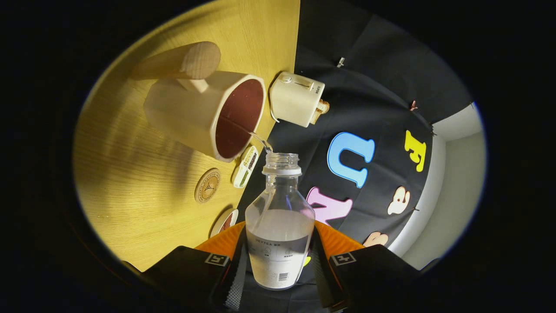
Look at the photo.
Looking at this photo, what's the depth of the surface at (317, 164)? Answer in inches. approx. 29.8 in
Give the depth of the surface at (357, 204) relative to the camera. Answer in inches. approx. 29.3 in
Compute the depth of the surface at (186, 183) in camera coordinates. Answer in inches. approx. 8.0 in
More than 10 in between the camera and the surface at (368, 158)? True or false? true
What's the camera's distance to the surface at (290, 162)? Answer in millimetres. approx. 110 mm
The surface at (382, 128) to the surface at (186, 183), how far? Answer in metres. approx. 1.103 m
